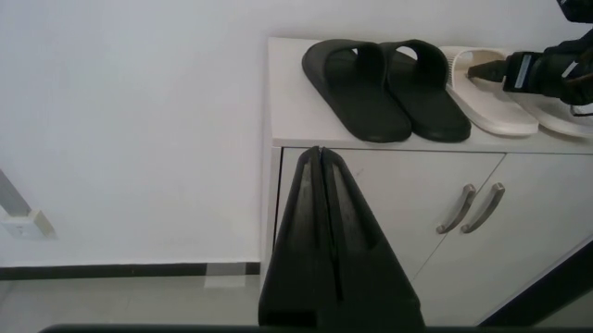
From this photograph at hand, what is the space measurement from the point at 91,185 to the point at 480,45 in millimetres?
868

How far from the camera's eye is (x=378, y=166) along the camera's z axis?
321 millimetres

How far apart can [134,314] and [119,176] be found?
46.3 centimetres

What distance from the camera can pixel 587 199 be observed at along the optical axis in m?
0.418

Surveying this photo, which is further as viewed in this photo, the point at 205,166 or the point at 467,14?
the point at 205,166

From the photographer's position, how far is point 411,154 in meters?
0.316

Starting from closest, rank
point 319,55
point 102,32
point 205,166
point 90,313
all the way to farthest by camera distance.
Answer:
point 319,55, point 102,32, point 205,166, point 90,313

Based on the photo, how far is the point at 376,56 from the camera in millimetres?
366

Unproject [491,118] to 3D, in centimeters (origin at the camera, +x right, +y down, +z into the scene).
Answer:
(22.5, -5.8, 34.1)

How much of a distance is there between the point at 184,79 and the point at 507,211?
1.849 feet

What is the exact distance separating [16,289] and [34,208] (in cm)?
36.5

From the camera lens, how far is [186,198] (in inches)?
29.49

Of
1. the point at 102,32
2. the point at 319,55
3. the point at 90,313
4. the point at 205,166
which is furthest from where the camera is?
the point at 90,313

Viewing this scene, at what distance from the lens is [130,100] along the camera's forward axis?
570 mm

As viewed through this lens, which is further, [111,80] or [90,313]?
[90,313]

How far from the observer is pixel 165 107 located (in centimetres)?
58.6

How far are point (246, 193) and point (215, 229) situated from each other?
0.172 m

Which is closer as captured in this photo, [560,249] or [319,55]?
[319,55]

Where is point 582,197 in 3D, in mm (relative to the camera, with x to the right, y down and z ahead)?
(401, 38, 415)

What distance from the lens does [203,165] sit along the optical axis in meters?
0.685

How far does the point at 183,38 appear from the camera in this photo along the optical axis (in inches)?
20.05

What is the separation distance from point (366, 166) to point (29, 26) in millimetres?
567

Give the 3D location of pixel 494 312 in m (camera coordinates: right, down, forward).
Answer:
(0.462, 0.329, 0.689)
